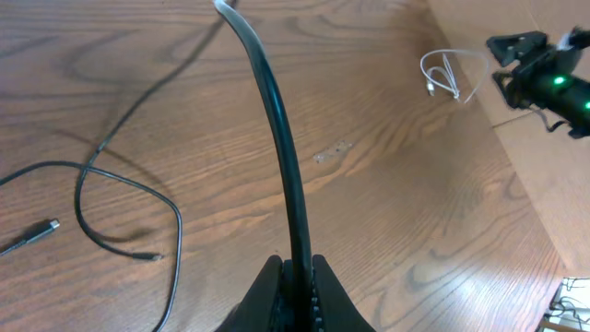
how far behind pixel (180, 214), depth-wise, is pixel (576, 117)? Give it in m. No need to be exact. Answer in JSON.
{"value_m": 0.07}

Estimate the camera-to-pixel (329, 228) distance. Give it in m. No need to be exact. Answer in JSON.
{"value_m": 0.43}

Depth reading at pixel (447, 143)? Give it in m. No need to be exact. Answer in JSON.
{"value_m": 0.63}

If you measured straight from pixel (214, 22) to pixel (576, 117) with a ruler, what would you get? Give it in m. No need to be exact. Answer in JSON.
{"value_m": 0.54}

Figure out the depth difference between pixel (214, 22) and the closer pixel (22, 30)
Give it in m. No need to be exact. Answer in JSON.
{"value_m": 0.12}

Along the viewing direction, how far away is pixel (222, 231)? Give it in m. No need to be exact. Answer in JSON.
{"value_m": 0.36}

